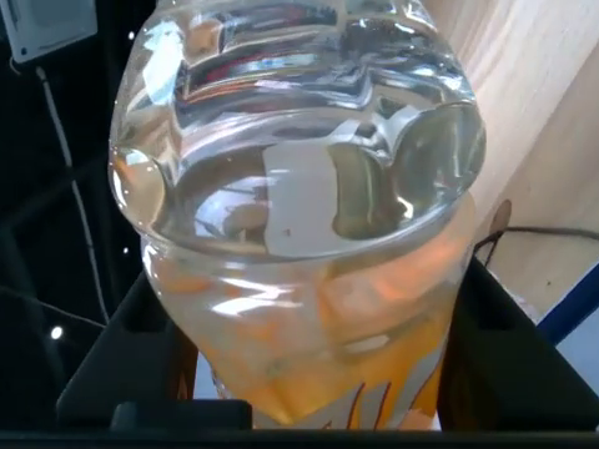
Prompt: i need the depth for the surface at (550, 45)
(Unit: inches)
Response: 15.3

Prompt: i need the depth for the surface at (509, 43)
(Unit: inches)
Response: 15.5

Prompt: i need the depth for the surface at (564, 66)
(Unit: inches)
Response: 15.6

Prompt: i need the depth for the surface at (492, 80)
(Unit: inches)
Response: 16.4

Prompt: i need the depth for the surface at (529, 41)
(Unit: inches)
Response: 15.4

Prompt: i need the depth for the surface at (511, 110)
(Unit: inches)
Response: 16.9

